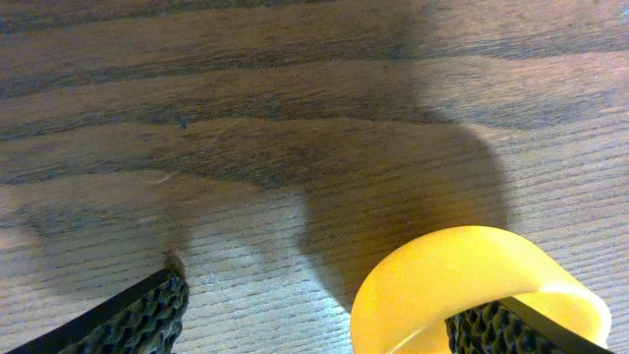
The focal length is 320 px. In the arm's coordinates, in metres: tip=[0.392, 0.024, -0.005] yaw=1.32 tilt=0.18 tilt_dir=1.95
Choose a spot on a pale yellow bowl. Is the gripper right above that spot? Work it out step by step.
Pale yellow bowl: at (468, 265)
Going straight down, the gripper lands at: (311, 276)
Offset right in the image ≈ 0.034 m
Offset up in the image ≈ 0.019 m
Image right, in the arm's axes = (cos(yaw), sin(yaw)) = (cos(1.32), sin(1.32)) = (0.248, 0.969)
Image up, in the arm's axes = (-sin(yaw), cos(yaw)) = (-0.969, 0.248)
Move = offset right · image right + offset up · image up = 0.034 · (0.248, 0.969) + 0.019 · (-0.969, 0.248) = (-0.010, 0.038) m
New position = tip + move = (0.392, 0.024) + (-0.010, 0.038) = (0.382, 0.062) m
Length of the move = √((-0.010)² + 0.038²) = 0.039 m
Lined up (within 0.02 m)? 0.039 ≥ 0.02, so no
